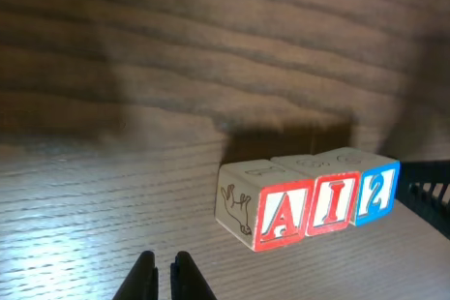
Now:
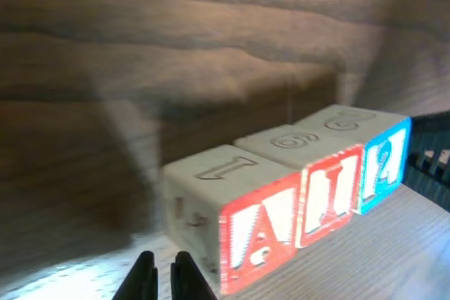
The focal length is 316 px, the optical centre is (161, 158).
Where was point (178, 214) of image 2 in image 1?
[228, 196]
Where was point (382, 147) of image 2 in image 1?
[375, 178]
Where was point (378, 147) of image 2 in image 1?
[372, 177]
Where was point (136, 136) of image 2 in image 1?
[209, 141]
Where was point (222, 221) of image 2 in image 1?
[260, 197]
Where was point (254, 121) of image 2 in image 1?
[285, 147]
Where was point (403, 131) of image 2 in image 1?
[392, 170]
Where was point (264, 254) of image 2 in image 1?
[282, 230]
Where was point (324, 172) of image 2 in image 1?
[330, 185]
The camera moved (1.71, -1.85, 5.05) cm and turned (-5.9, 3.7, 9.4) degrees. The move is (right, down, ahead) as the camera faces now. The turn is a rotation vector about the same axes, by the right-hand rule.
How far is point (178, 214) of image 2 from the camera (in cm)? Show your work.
In image 1: (228, 196)
Lens distortion: small
Corrected for the turn = (228, 196) rotated by (5.9, -3.7, -9.4) degrees = (209, 154)
Parallax in y = 154 - 214 = -60 px
Pixels from centre = 154 - 158 = -4 px
Depth = (focal length * move down - pixels from centre * move ahead) / parallax = (316 * (-1.85) - (-4) * 5.05) / (-60) = (-584.6 - (-20.2)) / (-60) = -564.4 / (-60) = 9.4 cm
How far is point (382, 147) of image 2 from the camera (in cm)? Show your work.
In image 1: (375, 178)
Lens distortion: small
Corrected for the turn = (375, 178) rotated by (5.9, -3.7, -9.4) degrees = (345, 113)
Parallax in x = 345 - 382 = -37 px
Pixels from centre = 345 - 161 = 184 px
Depth = (focal length * move right - pixels from centre * move ahead) / parallax = (316 * 1.71 - 184 * 5.05) / (-37) = (540.36 - 929.2) / (-37) = -388.84 / (-37) = 10.5 cm
